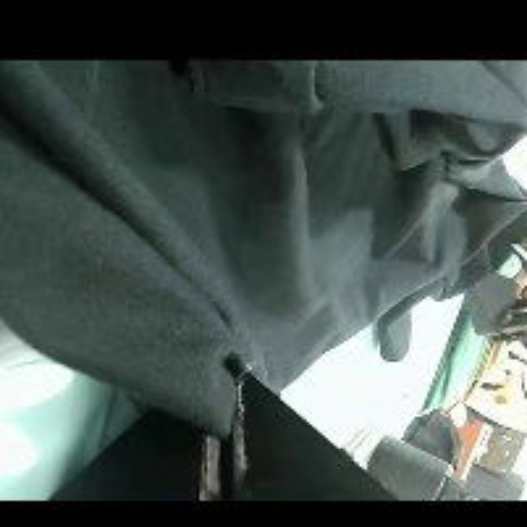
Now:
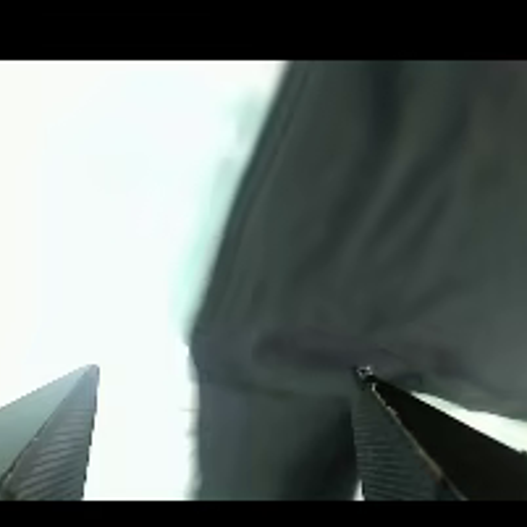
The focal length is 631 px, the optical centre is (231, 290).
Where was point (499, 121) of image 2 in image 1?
out of view
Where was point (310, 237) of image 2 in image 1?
out of view
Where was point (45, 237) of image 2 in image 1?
out of view
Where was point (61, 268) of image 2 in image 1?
out of view
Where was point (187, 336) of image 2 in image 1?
out of view
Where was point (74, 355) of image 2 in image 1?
out of view
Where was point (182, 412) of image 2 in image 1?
out of view
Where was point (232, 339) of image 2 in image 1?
out of view
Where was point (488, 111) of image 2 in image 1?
out of view
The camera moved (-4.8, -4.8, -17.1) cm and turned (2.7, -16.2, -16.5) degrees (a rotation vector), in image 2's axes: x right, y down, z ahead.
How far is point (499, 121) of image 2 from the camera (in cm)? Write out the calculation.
Same point in image 1: out of view, so can't triangulate
Depth ≈ 31.0 cm
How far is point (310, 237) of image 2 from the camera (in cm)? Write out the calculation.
Same point in image 1: out of view, so can't triangulate
Depth ≈ 27.8 cm
